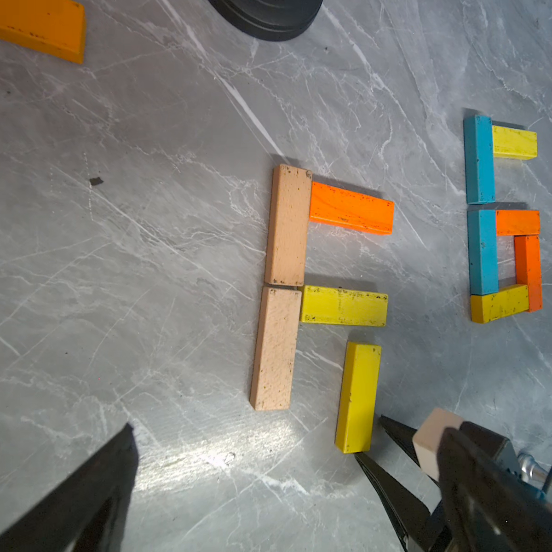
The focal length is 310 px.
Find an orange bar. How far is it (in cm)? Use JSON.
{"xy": [341, 208], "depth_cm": 26.4}
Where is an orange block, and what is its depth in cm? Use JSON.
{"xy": [528, 263], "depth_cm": 38.2}
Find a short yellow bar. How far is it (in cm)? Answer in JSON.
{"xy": [503, 303], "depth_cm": 36.0}
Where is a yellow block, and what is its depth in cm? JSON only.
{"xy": [362, 355], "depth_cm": 27.7}
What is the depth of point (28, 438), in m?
0.188
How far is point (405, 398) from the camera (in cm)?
31.6
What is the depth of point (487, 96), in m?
0.366
